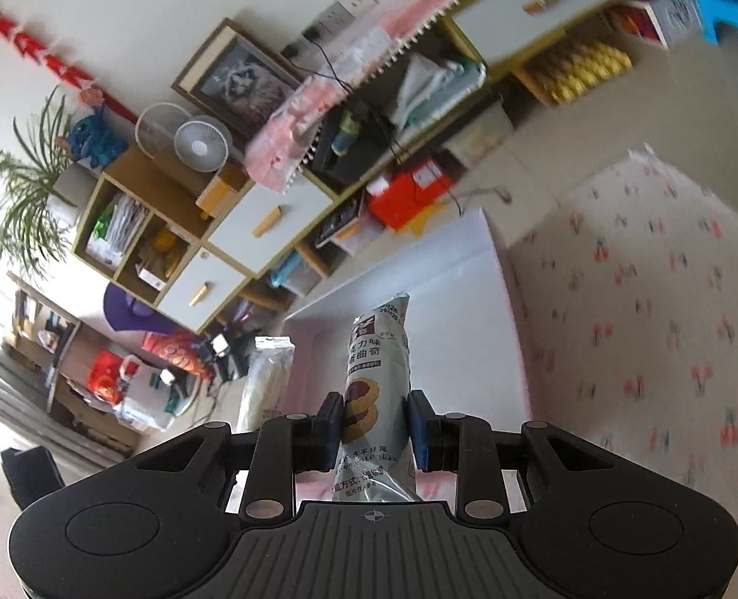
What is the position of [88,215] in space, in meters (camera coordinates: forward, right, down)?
(0.950, -0.917, -0.281)

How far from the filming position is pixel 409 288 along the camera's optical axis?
14.19 inches

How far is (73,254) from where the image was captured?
103.1 centimetres

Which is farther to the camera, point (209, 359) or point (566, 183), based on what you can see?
point (209, 359)

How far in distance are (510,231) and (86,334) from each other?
2.12 m

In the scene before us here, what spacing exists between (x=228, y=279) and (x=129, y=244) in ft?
1.21

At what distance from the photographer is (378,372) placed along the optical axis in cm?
12.6

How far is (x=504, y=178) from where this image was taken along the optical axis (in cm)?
87.1

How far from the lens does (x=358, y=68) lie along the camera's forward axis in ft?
2.57

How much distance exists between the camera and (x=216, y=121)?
3.075 feet

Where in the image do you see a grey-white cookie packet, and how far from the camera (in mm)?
[377,365], 128 mm

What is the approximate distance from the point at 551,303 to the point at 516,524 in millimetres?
226

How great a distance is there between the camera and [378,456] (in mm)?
108

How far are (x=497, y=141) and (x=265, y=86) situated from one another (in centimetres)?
71.5

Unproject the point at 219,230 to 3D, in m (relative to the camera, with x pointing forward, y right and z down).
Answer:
(1.042, -0.444, -0.207)

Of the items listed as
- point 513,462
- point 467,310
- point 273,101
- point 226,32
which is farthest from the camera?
point 273,101

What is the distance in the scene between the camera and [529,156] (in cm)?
84.1

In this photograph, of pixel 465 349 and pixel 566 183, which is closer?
pixel 465 349
